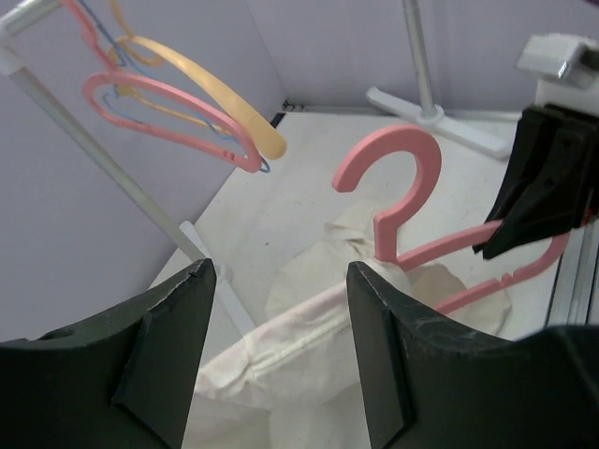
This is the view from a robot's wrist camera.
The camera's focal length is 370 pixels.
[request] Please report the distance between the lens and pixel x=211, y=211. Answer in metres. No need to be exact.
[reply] 0.87
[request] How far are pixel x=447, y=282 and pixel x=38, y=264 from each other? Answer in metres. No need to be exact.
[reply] 0.68
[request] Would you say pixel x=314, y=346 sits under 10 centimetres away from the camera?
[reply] no
